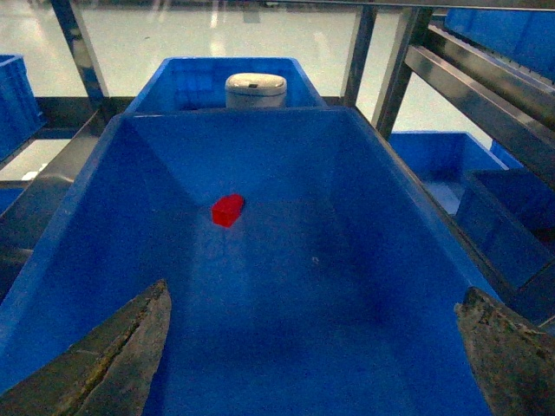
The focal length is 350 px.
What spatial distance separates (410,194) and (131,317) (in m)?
0.326

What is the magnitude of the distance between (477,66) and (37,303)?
2.496 feet

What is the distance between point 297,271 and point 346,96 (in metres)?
0.650

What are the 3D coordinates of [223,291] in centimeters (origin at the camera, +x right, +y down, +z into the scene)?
(-8.1, 10.5, 46.6)

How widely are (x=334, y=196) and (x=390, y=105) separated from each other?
1.603ft

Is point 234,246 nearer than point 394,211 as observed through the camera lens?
No

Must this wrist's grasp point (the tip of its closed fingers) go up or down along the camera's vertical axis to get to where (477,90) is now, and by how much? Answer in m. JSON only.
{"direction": "up", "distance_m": 0.237}

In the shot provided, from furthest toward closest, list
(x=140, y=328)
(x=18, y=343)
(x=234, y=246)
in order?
(x=234, y=246)
(x=18, y=343)
(x=140, y=328)

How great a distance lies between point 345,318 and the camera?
43.7 cm

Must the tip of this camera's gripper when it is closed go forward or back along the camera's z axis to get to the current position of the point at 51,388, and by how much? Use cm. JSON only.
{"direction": "back", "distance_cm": 4.0}

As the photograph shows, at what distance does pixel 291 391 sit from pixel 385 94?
2.683 ft

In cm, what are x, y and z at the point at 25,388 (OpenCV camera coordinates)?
(-4.6, 3.2, 6.2)

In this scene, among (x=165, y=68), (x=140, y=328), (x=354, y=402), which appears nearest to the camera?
(x=140, y=328)

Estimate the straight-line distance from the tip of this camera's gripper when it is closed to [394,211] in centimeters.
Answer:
30.9

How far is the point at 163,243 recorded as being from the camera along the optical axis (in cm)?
53.4

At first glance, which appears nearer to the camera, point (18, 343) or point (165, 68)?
point (18, 343)

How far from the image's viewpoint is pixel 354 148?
507 mm

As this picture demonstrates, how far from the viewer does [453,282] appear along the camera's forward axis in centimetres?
28.3

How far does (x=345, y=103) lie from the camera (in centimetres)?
98.1

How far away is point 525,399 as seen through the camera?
0.075 m

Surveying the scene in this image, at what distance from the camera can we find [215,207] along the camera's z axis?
1.846 feet

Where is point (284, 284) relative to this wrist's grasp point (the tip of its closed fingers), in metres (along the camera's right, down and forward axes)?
(-0.007, 0.076, 0.378)

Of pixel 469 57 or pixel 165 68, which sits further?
pixel 165 68

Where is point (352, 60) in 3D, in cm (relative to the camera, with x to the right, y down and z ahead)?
(18.2, -40.3, 90.0)

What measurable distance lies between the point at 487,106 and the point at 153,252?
0.585 metres

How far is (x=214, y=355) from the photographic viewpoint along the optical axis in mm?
395

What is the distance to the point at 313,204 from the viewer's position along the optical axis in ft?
2.033
